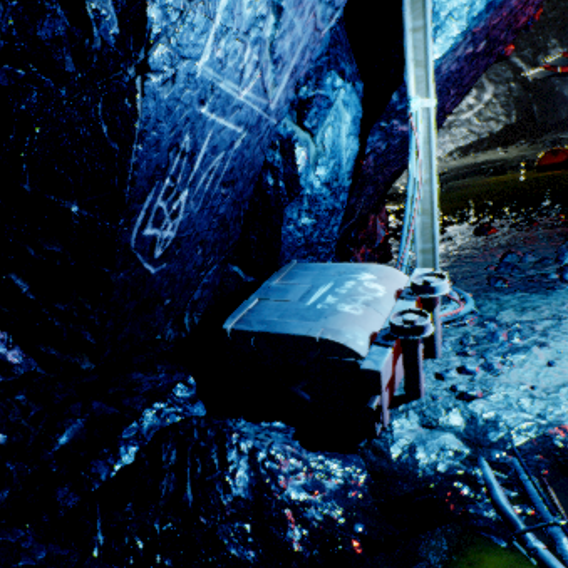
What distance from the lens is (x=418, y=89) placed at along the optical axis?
4.83 meters

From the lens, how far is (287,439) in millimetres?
3346

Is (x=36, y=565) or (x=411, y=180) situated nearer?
(x=36, y=565)

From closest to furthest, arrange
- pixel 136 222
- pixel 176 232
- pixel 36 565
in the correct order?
1. pixel 36 565
2. pixel 136 222
3. pixel 176 232

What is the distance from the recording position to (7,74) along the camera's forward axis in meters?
2.33

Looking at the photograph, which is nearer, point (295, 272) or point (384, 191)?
point (295, 272)

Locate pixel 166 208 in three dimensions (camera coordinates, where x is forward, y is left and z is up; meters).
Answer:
(3.59, 0.82, 0.52)

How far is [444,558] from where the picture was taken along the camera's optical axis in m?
2.69

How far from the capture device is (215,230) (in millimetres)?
4456

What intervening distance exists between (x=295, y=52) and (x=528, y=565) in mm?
3569

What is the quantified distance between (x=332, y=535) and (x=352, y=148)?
3384mm

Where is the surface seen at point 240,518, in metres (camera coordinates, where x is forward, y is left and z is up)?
(2.72, 0.24, -1.20)

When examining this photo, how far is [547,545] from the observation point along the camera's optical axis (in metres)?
2.70

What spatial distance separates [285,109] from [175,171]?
1.45 metres

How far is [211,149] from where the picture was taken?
3.75m

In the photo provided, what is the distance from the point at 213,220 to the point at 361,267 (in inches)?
51.8

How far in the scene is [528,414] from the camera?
3623 mm

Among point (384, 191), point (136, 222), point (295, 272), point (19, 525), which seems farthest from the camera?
point (384, 191)

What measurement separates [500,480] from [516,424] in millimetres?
492

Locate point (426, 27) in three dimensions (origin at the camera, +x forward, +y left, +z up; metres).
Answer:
(4.67, -1.11, 2.10)

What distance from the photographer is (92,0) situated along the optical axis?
235cm

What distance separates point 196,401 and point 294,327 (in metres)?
0.86
